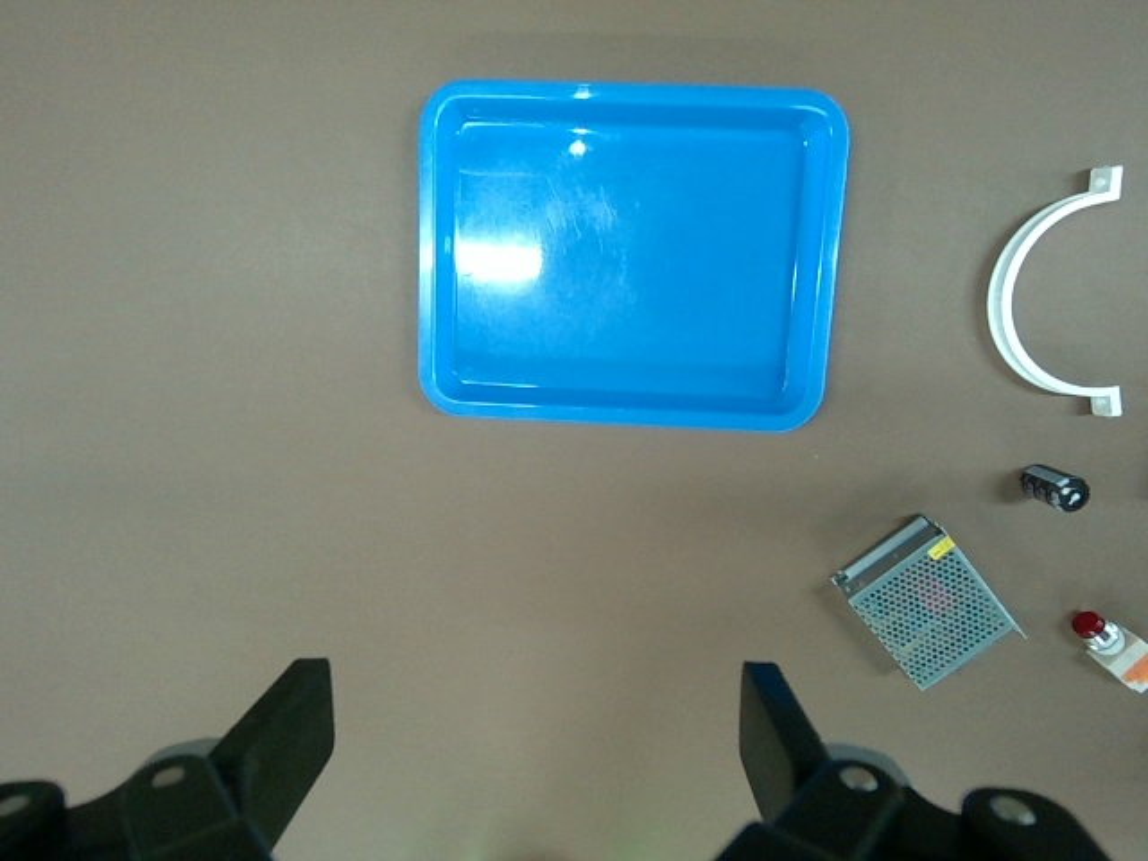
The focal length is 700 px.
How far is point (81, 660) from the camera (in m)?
0.671
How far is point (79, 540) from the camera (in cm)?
64.8
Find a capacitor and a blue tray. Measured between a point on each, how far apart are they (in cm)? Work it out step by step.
Capacitor: at (1050, 485), depth: about 56.1 cm
Blue tray: at (628, 241), depth: about 57.7 cm
Difference in the image plane: about 39.7 cm
Depth difference = 57.7 - 56.1 = 1.6 cm
Total distance = sqrt(difference in the image plane^2 + depth difference^2) = sqrt(39.7^2 + 1.6^2) = 39.7 cm
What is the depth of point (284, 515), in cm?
63.5
